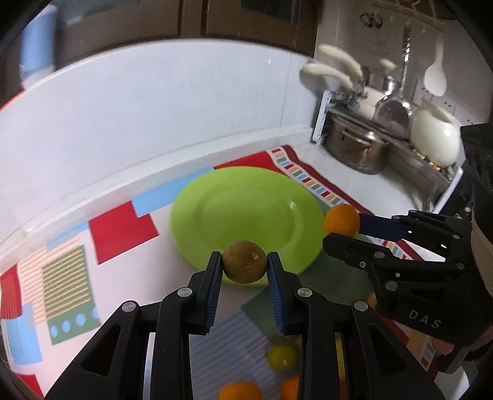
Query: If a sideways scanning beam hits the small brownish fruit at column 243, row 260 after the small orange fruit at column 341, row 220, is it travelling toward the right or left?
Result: Left
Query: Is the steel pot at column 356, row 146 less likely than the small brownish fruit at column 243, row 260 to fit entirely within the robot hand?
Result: Yes
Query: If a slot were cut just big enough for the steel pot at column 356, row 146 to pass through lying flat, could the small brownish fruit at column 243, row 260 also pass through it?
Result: Yes
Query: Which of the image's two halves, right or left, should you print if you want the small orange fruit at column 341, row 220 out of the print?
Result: Left
